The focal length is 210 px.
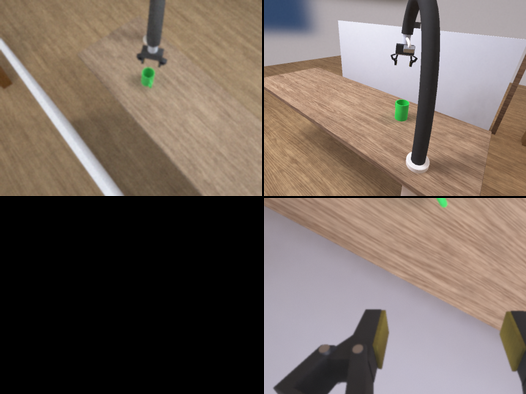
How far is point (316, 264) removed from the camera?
0.817 metres

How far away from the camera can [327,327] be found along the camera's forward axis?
66.2 cm

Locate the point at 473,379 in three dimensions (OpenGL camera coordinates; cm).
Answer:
(30.7, -32.3, -81.8)

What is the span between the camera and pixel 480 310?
48.3 cm

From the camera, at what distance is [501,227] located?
1.172 ft

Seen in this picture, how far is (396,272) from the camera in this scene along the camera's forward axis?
44.2 cm

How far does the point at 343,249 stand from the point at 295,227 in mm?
196

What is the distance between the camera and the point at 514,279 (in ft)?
1.385

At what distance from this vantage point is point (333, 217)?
1.254ft

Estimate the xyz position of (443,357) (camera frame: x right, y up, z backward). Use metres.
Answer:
(0.189, -0.235, -0.817)

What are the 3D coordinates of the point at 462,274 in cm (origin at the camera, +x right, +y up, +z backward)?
(14.0, 4.5, -42.7)

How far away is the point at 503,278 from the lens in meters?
0.423

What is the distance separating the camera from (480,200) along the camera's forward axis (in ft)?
1.093
